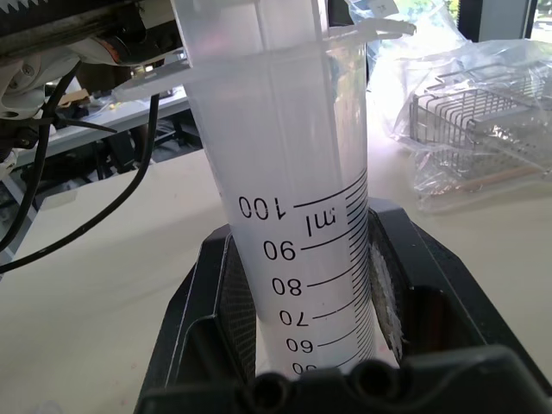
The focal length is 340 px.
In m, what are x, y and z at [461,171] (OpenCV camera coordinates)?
(0.186, -0.035, 0.330)

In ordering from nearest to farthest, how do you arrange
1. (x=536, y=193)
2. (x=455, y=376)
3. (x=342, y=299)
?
(x=455, y=376) < (x=342, y=299) < (x=536, y=193)

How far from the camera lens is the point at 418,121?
42.1 centimetres

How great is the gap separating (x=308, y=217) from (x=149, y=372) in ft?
0.134

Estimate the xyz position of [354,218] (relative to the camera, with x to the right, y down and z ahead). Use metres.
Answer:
(0.018, 0.002, 0.072)

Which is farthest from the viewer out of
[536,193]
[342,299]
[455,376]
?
[536,193]

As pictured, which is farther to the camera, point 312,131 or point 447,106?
point 447,106

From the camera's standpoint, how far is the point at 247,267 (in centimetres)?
8.0

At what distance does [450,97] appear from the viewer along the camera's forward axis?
36.8 cm

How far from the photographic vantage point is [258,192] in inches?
2.63

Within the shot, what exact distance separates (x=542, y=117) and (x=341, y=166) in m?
0.331

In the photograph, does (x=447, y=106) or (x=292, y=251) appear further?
(x=447, y=106)

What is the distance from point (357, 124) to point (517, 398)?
5.3 centimetres

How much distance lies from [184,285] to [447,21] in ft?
1.846

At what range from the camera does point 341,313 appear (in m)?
0.080

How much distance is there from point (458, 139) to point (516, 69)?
0.104m

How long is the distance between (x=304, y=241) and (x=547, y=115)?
0.335 metres

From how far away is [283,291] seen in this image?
7.6 centimetres

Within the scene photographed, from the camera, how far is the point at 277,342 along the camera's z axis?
0.284 ft

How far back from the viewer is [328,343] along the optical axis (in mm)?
83

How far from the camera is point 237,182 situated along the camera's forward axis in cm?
6.8

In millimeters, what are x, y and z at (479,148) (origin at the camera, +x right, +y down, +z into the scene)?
(196, -55, 316)

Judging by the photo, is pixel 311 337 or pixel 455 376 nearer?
pixel 455 376
